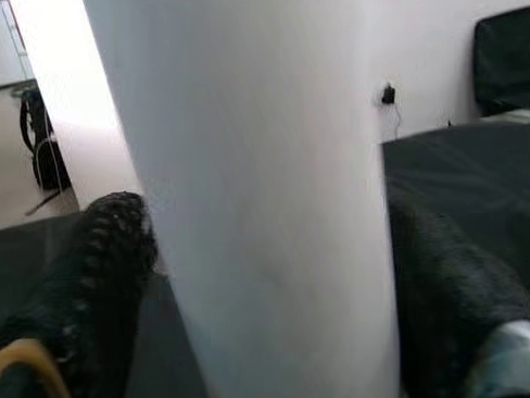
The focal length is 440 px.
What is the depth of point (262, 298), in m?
0.060
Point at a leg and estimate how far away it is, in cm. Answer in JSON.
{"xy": [243, 152], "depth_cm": 5.5}
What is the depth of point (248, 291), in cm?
6.0
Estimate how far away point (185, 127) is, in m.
0.056
